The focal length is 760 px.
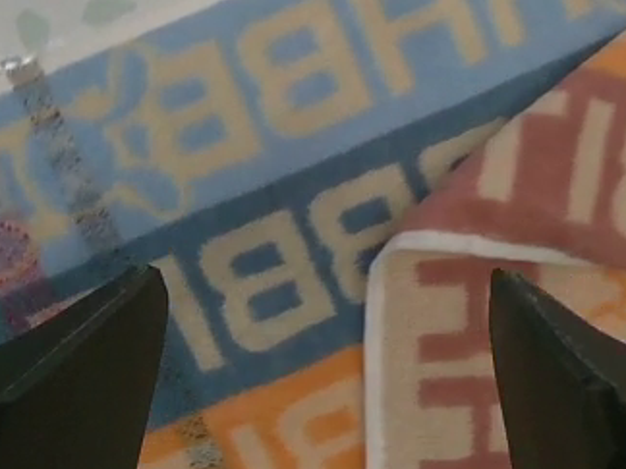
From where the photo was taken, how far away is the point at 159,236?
0.835 feet

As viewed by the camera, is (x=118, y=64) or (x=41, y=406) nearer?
(x=41, y=406)

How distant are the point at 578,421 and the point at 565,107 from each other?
165 mm

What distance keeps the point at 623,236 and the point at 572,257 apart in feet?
0.06

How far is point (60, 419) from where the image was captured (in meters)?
0.10

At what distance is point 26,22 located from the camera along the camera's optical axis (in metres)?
0.24

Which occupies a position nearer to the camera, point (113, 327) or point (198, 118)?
point (113, 327)

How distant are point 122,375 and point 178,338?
136 millimetres

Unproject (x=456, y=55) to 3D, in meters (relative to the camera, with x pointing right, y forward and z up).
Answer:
(0.049, 0.247, 0.061)

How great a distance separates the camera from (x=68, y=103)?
9.76 inches

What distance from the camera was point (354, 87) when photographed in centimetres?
24.9

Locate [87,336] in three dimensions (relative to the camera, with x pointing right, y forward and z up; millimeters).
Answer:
(-31, 110, -14)

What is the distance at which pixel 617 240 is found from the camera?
233 millimetres

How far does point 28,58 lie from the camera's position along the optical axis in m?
0.25

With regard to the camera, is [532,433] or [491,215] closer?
[532,433]

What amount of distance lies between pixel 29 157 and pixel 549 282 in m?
0.18

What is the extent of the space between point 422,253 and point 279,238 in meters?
0.05

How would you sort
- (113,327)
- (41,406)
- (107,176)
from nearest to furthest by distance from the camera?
(41,406), (113,327), (107,176)

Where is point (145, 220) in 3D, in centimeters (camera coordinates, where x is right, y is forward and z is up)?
(-5.5, 25.4, 0.5)

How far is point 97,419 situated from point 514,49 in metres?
0.19

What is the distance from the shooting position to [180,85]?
0.25m

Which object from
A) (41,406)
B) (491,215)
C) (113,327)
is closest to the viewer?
(41,406)

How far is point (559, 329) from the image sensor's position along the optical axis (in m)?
0.11
